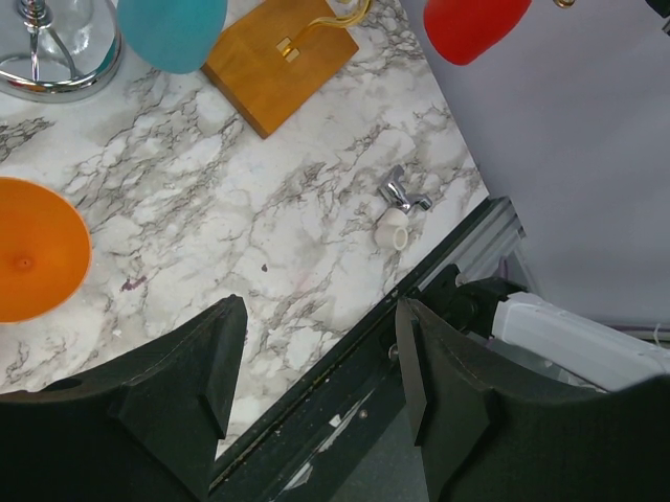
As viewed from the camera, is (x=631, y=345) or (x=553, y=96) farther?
(x=553, y=96)

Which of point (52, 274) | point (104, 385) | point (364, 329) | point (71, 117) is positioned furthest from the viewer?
point (364, 329)

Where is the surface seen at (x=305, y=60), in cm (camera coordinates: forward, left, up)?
(53.4, 4.4, 25.6)

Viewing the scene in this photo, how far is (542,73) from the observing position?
61.7cm

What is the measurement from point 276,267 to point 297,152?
0.155m

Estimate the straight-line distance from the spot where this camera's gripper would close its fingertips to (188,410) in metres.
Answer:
0.064

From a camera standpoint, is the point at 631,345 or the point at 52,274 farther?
the point at 631,345

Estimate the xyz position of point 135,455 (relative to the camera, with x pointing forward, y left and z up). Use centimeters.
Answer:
(7.0, 3.5, -3.4)

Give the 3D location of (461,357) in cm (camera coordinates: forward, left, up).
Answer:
(9.0, -2.7, -2.2)

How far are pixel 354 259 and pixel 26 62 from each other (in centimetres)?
41.1

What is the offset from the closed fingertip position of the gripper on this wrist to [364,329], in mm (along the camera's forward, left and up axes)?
(431, -44, -85)

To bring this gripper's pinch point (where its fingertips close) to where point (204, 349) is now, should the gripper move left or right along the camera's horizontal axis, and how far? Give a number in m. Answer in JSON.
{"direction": "left", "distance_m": 0.028}

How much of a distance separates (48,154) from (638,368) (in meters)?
0.600

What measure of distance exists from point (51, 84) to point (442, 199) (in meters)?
0.545

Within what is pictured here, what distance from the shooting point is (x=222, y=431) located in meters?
0.120

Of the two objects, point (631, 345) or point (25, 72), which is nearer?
point (25, 72)

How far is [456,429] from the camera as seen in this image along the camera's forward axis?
80 mm

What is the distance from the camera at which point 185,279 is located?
1.465ft

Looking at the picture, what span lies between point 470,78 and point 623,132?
251mm

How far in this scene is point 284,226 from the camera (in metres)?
0.519

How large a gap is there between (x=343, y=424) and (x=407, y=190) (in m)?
0.357

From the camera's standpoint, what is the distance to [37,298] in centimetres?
34.8

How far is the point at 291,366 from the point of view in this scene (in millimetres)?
509

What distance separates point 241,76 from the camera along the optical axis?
48.2cm

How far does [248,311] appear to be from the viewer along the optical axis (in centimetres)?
48.4

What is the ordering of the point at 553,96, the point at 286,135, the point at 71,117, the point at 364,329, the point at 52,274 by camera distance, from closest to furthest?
the point at 52,274 → the point at 71,117 → the point at 286,135 → the point at 364,329 → the point at 553,96

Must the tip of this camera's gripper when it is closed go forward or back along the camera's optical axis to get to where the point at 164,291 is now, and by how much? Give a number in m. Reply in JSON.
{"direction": "forward", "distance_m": 0.284}
